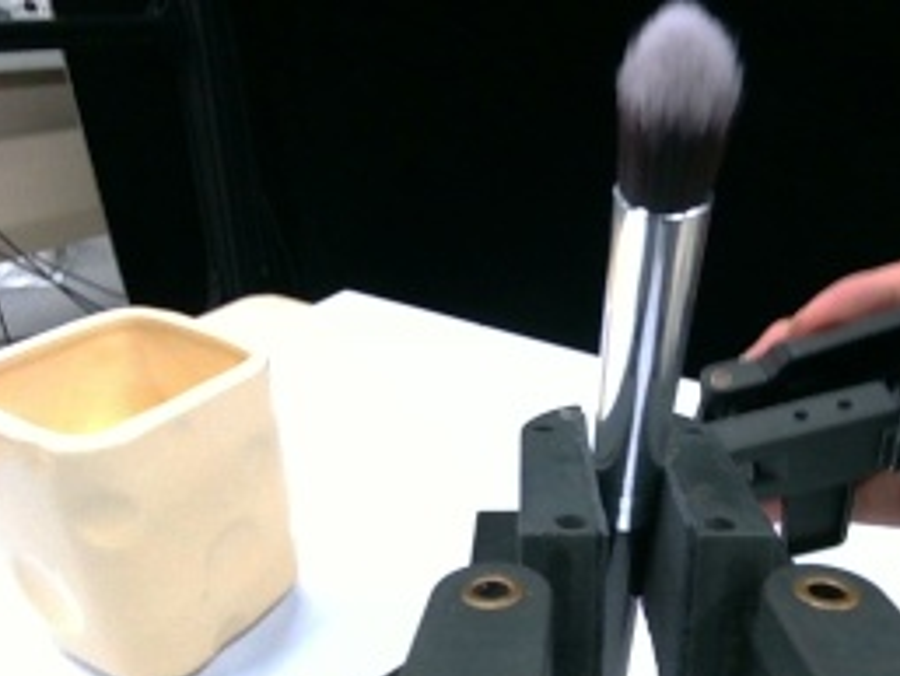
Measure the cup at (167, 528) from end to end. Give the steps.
Physical size ≈ 13.0 cm
Edge pixels: (72, 324), (222, 645)
Size in the image = √((222 − 72)² + (645 − 324)²) = 354 px
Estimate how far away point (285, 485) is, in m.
0.289
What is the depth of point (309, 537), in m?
0.353
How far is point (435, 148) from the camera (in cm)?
107.8
